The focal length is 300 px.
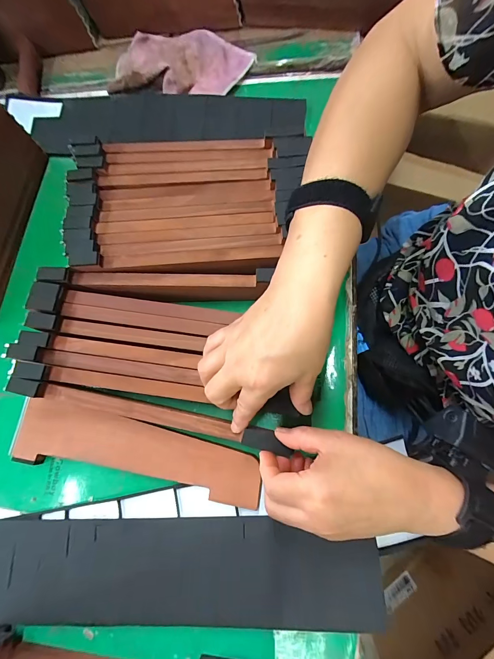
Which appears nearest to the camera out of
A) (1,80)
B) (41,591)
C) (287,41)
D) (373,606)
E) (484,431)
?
(484,431)

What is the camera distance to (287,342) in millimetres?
230

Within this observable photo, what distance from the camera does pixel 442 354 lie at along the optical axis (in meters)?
0.32

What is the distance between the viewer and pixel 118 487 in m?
0.35

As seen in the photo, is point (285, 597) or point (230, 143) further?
point (230, 143)

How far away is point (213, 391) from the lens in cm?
26.8

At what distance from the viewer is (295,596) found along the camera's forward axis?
0.948ft

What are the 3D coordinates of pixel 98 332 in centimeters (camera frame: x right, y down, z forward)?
(-16.5, 0.4, 33.6)

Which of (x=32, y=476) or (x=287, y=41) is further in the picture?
(x=287, y=41)

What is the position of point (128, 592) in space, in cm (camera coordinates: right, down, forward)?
(-12.0, 26.5, 30.6)

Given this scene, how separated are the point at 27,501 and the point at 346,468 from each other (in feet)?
1.23

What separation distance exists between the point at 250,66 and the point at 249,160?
0.693 ft

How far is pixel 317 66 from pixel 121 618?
747 mm

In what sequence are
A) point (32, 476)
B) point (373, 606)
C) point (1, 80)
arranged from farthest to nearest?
point (1, 80), point (32, 476), point (373, 606)

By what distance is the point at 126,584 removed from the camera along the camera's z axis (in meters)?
0.31

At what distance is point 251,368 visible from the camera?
0.24m

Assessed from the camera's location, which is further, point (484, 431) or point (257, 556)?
point (257, 556)

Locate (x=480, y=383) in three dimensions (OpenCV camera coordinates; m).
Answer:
(0.221, 0.051, 0.287)

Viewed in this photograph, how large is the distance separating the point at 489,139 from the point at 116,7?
0.91m

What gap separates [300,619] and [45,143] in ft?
2.51

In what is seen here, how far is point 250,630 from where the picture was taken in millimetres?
294

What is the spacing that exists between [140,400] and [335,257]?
0.24 meters

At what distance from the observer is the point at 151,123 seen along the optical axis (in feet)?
1.66
